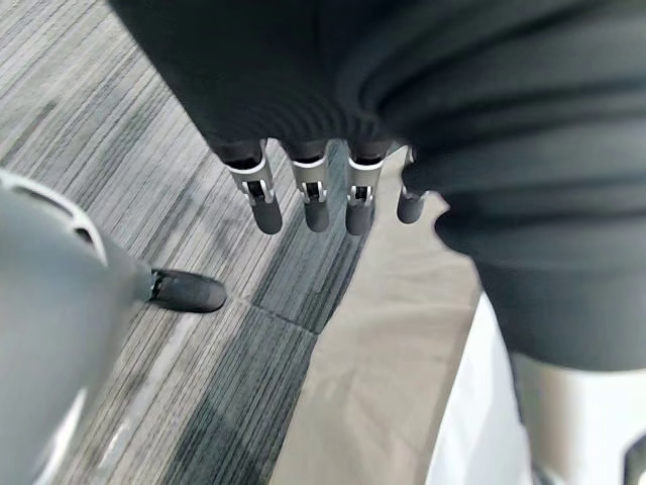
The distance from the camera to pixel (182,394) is 19.1 inches.
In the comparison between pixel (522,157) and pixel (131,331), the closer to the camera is pixel (522,157).
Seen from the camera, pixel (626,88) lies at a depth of 1.7 inches.
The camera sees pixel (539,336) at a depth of 2.6 inches.
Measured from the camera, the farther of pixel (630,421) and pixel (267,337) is pixel (267,337).
